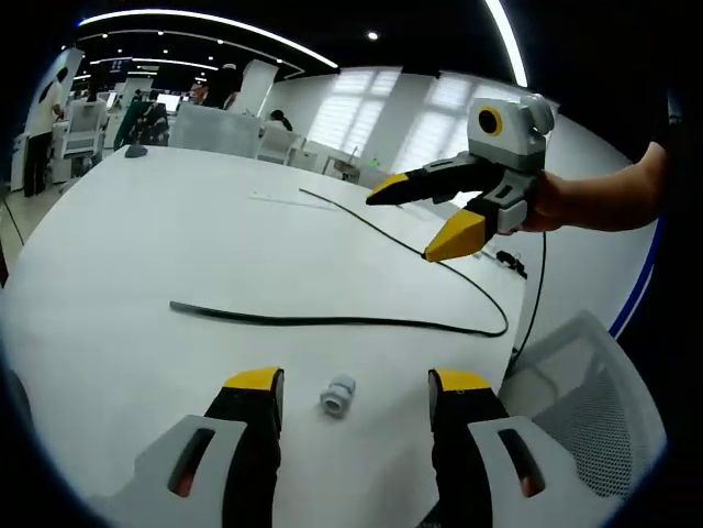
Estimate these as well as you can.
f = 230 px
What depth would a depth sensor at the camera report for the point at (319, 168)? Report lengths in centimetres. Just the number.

380.0

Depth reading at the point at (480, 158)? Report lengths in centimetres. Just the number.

19.1

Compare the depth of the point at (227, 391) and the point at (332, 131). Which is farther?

point at (332, 131)

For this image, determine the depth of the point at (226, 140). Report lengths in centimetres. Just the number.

84.6

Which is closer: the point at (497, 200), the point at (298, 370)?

point at (497, 200)

